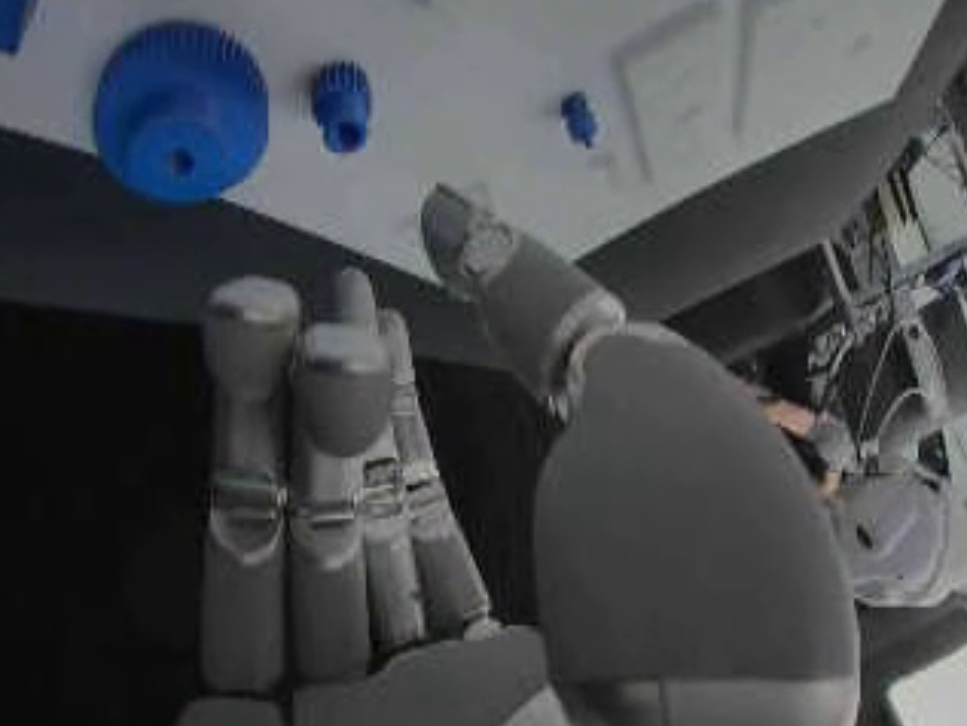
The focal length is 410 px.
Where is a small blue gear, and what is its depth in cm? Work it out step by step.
Location: (340, 102)
Endpoints: (340, 62), (340, 154)
Size in the image = 154 - 62 = 92 px
True size ≈ 2.7 cm
Distance = focal length · true size / size in the image = 410 · 2.7 / 92 = 12.0 cm
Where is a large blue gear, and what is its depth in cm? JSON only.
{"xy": [178, 114], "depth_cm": 8.7}
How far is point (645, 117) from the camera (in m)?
0.186
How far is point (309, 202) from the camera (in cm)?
17.7
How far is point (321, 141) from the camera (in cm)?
14.9
